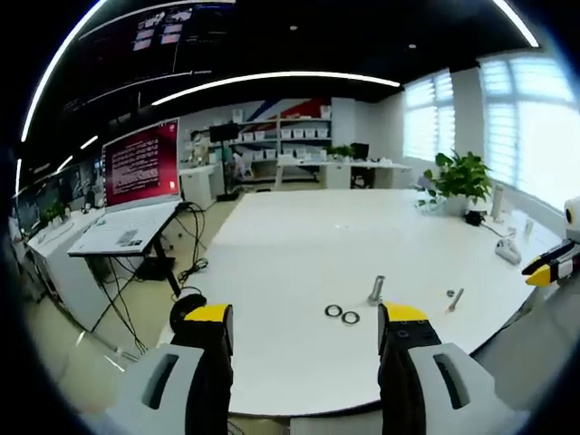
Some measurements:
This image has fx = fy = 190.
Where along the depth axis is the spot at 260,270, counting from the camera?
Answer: 0.49 m
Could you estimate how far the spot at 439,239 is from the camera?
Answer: 0.59 m
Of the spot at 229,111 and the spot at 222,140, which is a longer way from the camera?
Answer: the spot at 229,111
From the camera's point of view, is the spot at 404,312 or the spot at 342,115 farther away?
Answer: the spot at 342,115
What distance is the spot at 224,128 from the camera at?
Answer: 3.40 m
